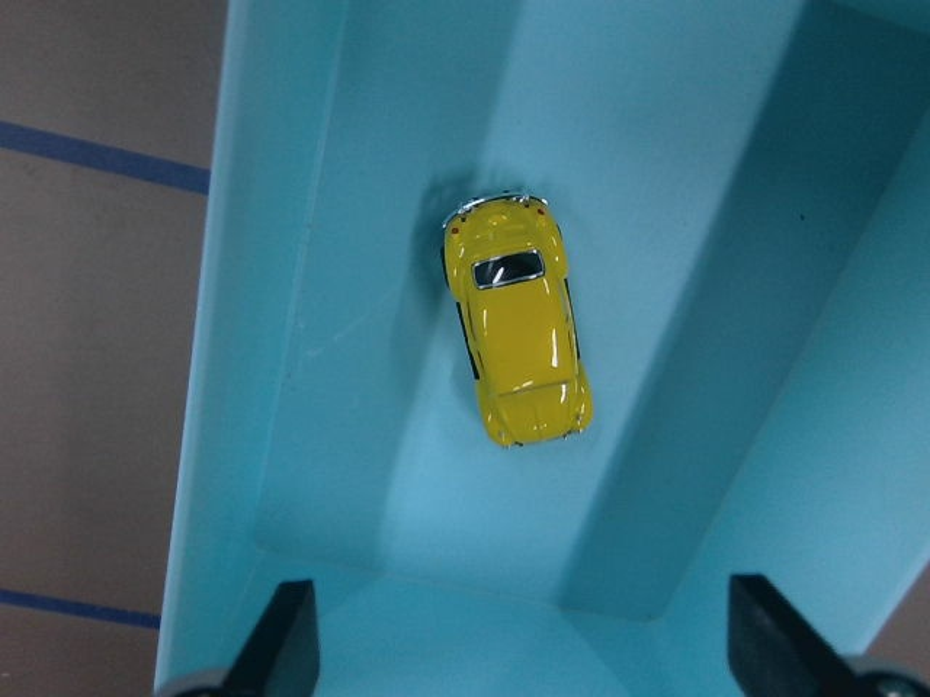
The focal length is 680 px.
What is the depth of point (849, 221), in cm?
27.1
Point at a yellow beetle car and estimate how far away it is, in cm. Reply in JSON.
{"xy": [504, 267], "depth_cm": 24.5}
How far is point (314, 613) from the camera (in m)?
0.146
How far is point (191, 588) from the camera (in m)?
0.234
